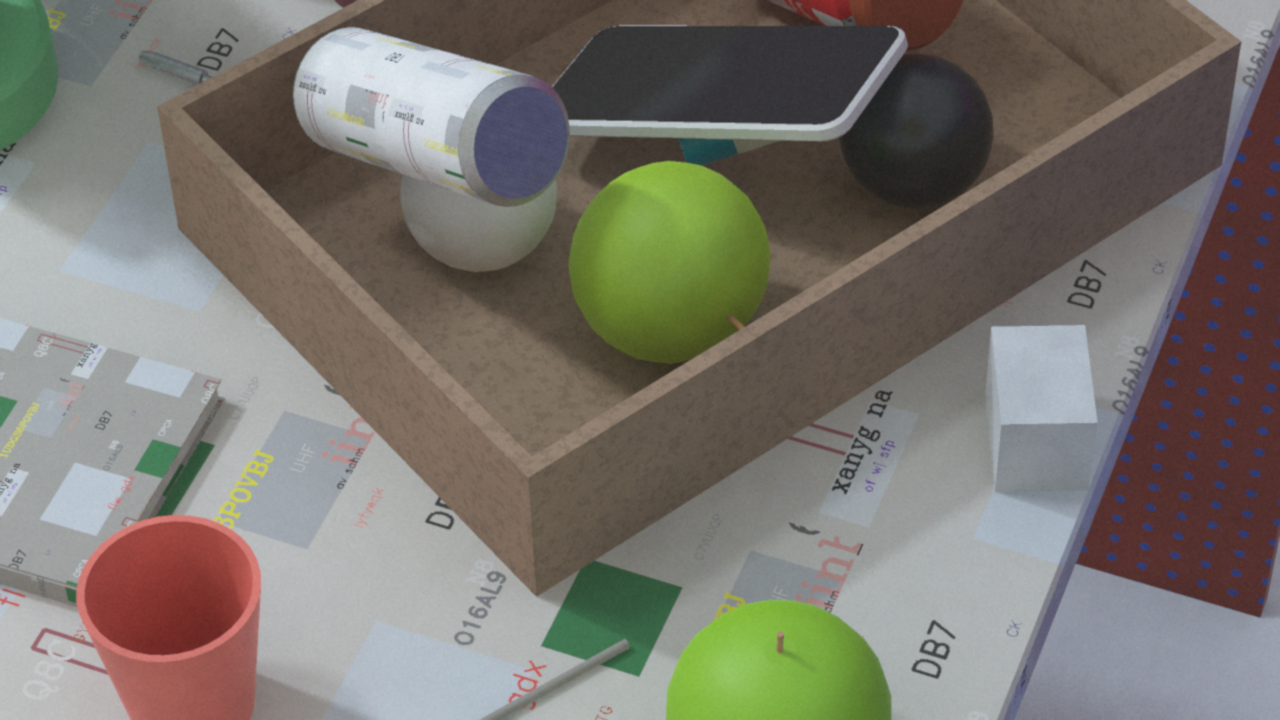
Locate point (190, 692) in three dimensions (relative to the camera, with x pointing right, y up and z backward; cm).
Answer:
(-16.7, -12.3, -125.3)

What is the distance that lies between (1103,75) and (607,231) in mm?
280

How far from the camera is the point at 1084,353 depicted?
53.76 inches

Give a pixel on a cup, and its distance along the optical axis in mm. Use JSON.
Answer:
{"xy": [175, 611], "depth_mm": 1305}

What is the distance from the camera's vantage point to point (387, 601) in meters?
1.342

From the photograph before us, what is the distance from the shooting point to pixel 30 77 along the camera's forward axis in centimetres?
150.0

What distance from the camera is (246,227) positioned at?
4.613 ft

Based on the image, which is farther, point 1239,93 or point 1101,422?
point 1239,93

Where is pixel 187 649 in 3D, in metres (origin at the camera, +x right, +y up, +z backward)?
(-0.177, -0.113, -1.319)

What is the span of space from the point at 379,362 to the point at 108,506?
4.88 inches

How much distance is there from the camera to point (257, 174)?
1.479 metres

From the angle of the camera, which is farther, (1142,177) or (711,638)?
(1142,177)

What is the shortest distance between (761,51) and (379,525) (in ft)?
0.887

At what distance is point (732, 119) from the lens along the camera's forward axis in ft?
4.657

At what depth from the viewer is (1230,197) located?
211.7 cm

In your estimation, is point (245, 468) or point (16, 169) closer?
point (245, 468)

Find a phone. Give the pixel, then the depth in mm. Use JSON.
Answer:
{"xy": [727, 81], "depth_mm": 1446}

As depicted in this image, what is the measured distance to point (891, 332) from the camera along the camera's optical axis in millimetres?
1396

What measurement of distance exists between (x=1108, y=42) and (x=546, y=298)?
0.921 feet
